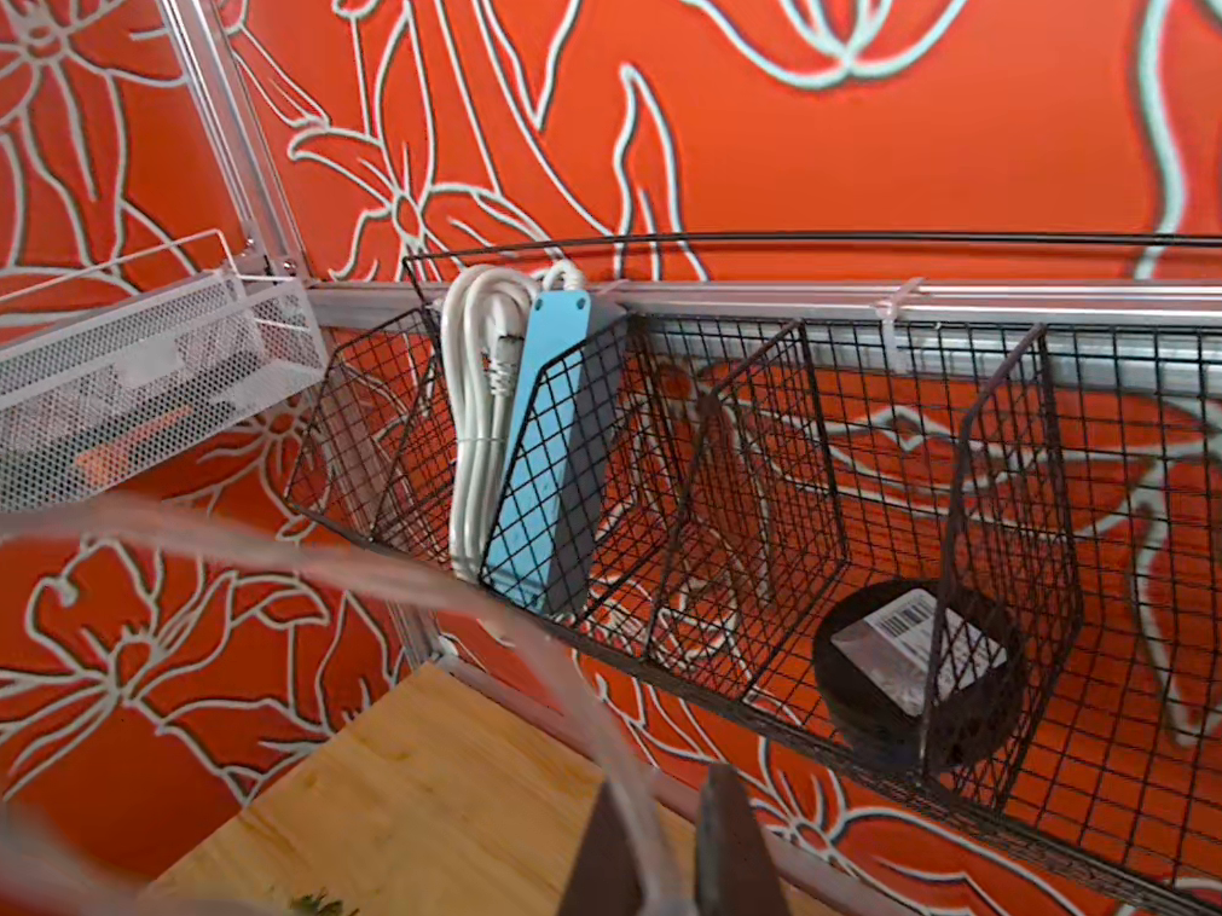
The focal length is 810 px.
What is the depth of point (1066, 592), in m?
0.386
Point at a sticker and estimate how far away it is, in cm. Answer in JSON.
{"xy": [887, 647], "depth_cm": 33.0}
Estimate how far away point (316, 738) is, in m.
0.863
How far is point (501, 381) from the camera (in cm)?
46.8
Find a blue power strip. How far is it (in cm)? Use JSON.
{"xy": [542, 545], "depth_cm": 41.5}
